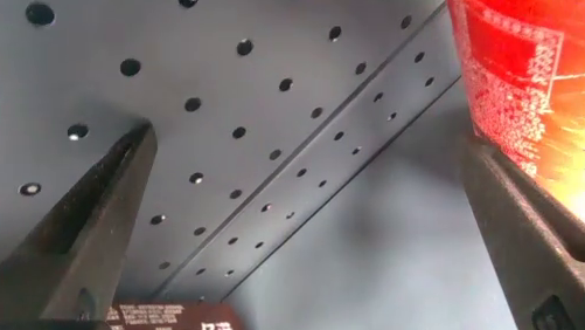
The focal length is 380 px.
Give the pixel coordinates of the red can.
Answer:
(543, 54)

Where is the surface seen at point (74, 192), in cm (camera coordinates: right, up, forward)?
(-5.2, -0.7, 8.9)

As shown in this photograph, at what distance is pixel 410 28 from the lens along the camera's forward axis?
0.155 m

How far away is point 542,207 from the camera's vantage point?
93mm

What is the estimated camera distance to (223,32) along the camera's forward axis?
113mm

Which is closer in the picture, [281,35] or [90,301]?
[90,301]

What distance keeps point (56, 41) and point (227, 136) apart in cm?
6.4

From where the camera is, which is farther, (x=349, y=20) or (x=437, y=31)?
(x=437, y=31)

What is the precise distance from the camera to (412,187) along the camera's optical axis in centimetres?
19.8

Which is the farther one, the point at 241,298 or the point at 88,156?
the point at 241,298

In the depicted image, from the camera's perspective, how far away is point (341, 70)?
0.151m

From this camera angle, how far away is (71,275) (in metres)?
0.072

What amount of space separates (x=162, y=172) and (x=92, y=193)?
0.046 meters

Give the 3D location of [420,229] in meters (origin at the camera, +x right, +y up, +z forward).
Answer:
(0.062, -0.032, 0.190)

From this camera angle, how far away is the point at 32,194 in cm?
11.5

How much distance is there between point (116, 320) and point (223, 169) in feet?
0.243

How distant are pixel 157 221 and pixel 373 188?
112 mm

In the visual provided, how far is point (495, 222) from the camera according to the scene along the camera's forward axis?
10.4cm
